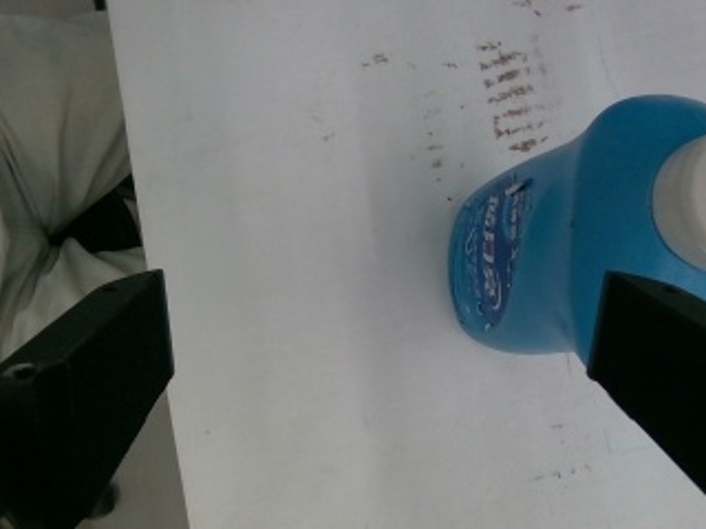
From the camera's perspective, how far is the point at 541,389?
287mm

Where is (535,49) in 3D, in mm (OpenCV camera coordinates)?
(113, -134, 301)

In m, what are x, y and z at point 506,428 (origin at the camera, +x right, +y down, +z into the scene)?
(0.090, 0.097, 0.285)

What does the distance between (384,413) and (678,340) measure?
220 mm

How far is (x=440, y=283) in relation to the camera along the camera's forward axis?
0.290 metres

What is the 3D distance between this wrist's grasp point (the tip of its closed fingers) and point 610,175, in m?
0.072

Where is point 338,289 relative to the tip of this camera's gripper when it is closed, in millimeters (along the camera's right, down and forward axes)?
(-13, 7, 176)

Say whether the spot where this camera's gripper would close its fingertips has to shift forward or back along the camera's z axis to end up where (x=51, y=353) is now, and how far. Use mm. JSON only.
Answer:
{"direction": "back", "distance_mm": 48}

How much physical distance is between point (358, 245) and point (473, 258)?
7.8 cm

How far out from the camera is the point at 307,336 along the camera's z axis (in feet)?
0.938

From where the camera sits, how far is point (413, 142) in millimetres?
295

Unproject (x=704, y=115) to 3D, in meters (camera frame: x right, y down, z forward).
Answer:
(0.090, -0.038, 0.126)

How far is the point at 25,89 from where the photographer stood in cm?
40.9

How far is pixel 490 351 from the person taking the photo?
288 millimetres

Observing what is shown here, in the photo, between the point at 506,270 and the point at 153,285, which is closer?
the point at 153,285

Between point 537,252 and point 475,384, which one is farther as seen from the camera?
point 475,384

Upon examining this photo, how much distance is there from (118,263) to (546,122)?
1.288ft

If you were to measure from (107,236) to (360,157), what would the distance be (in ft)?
1.091

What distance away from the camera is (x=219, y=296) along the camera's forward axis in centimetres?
28.6

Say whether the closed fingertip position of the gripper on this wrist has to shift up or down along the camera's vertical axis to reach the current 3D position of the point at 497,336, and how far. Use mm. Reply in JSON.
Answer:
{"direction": "down", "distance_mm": 25}

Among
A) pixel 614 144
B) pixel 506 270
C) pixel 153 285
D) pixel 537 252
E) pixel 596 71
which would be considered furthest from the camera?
pixel 596 71

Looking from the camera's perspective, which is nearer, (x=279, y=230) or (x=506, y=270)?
(x=506, y=270)

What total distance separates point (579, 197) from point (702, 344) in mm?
66

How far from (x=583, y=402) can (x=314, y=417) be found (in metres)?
0.159

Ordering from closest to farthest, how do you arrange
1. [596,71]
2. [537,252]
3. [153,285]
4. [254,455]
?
[153,285] < [537,252] < [254,455] < [596,71]

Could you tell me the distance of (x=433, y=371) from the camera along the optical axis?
11.28 inches

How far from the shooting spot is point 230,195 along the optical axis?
290mm
